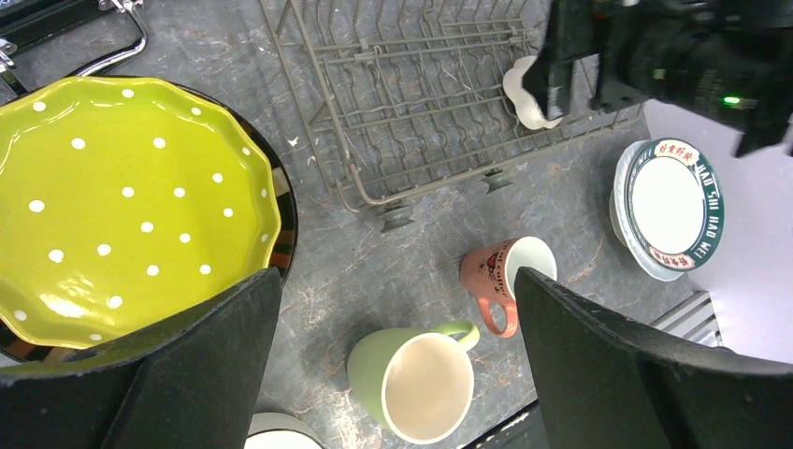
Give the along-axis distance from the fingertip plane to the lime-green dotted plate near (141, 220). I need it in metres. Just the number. 0.110
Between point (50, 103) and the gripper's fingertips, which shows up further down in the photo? The gripper's fingertips
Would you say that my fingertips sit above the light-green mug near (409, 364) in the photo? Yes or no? Yes
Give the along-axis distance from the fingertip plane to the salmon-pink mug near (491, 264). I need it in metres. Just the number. 0.139
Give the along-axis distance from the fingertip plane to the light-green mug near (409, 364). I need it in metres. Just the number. 0.061
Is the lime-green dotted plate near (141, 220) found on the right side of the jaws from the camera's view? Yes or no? No
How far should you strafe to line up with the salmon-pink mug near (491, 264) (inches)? right by 3.5
